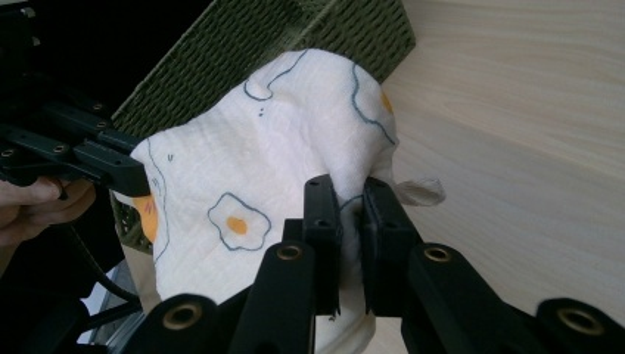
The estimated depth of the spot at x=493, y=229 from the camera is 25.8 cm.
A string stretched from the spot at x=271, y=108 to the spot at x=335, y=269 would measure 8.5 cm.
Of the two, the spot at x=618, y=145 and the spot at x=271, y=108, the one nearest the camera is the spot at x=271, y=108.
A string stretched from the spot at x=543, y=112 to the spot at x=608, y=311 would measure 16.2 cm.
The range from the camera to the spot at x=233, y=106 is 16.1 cm.
